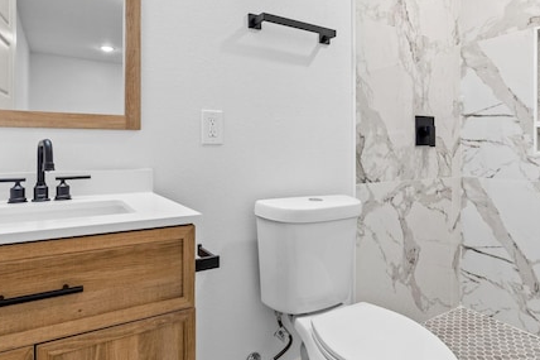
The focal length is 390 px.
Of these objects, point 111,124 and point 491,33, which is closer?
point 111,124

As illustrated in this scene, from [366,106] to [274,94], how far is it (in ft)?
1.64

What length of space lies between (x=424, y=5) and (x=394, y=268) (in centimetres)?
137

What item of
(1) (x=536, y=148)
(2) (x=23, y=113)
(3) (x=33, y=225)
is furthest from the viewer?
(1) (x=536, y=148)

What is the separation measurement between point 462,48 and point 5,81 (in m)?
2.16

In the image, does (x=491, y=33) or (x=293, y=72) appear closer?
(x=293, y=72)

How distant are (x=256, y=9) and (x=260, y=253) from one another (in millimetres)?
921

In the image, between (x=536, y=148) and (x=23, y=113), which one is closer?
(x=23, y=113)

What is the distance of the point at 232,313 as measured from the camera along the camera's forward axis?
1.52 meters

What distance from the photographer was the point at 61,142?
1.21 meters

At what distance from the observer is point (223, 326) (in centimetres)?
150

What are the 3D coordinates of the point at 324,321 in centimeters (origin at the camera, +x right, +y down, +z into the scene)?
(18, 44, 127)

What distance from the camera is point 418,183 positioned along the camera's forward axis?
2.02 m

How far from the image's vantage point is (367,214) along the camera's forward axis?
1.84m

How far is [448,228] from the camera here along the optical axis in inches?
85.6

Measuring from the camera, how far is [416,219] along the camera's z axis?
203 centimetres

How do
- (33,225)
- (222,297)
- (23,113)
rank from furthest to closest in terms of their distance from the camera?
(222,297)
(23,113)
(33,225)

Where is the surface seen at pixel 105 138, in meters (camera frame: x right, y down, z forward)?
(-0.52, -0.13, 1.26)

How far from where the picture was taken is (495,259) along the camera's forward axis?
81.7 inches

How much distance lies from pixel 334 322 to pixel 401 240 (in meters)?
0.85

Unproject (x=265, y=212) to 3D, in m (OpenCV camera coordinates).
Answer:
(-0.01, 0.11, 1.41)

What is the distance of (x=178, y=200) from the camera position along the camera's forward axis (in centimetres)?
138

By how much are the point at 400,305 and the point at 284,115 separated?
1.13 m
